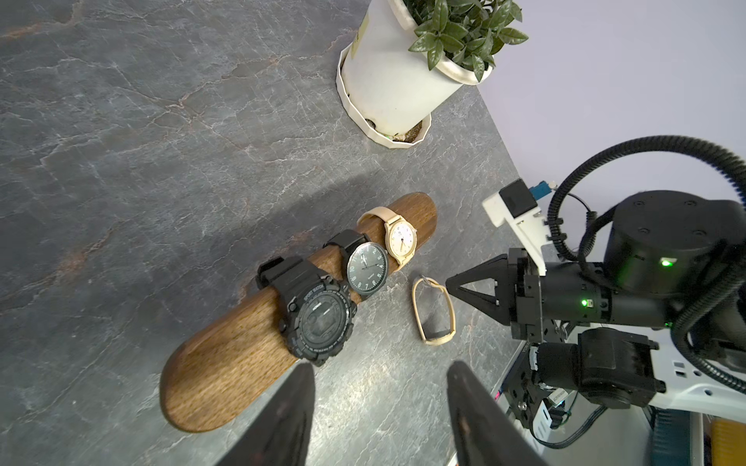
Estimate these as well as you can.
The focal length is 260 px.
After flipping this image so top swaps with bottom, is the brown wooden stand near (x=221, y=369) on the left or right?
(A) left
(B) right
A

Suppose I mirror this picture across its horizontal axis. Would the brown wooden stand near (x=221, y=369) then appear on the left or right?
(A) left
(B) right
A

